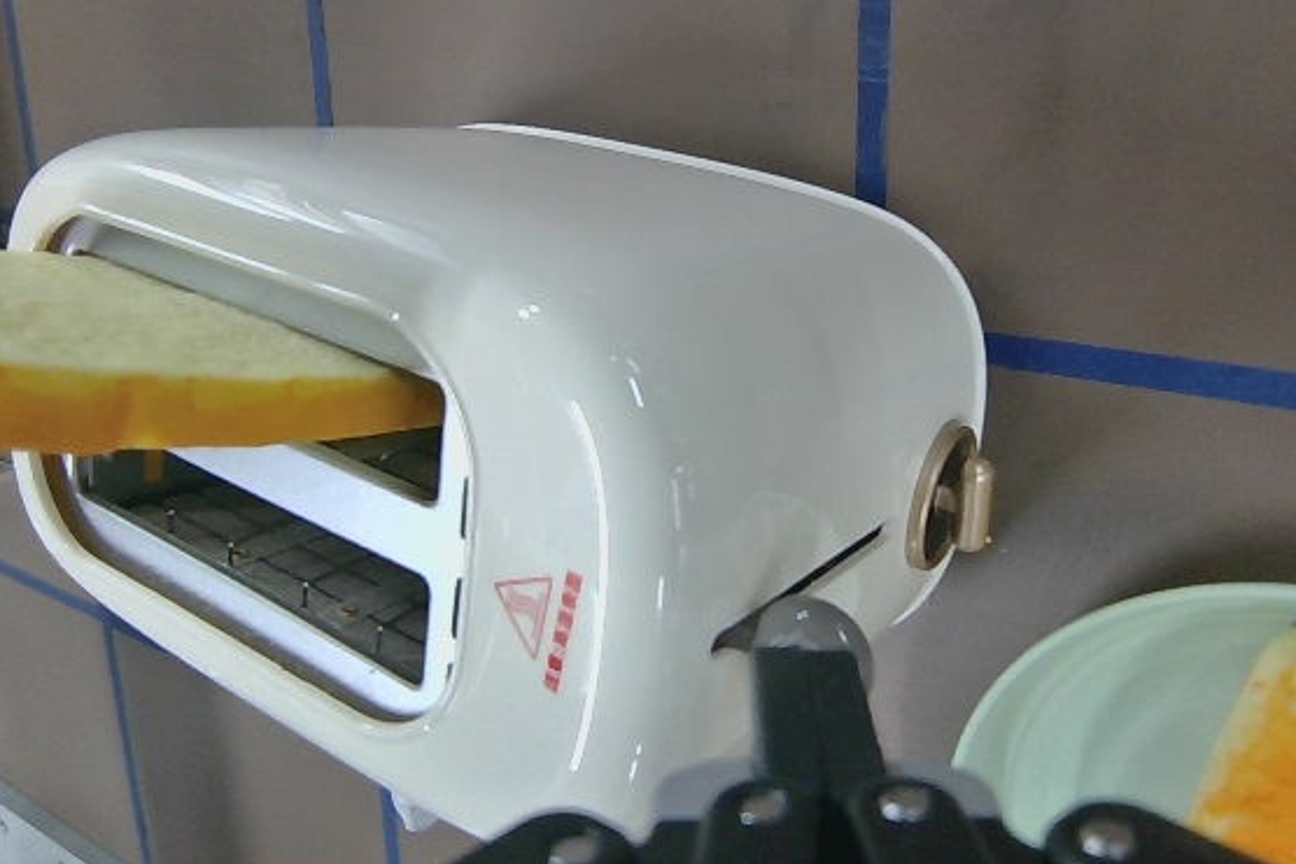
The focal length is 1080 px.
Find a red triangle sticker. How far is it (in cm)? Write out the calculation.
Pixel: (523, 595)
Opposite edges: (523, 578), (523, 646)
Size in pixels = 646 − 578 = 68 px
True size ≈ 1.3 cm
Depth = focal length × true size / size in pixels = 1080 × 1.3 / 68 = 20.6 cm
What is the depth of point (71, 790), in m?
0.73
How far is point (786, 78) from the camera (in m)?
0.33
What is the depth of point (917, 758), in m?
0.36
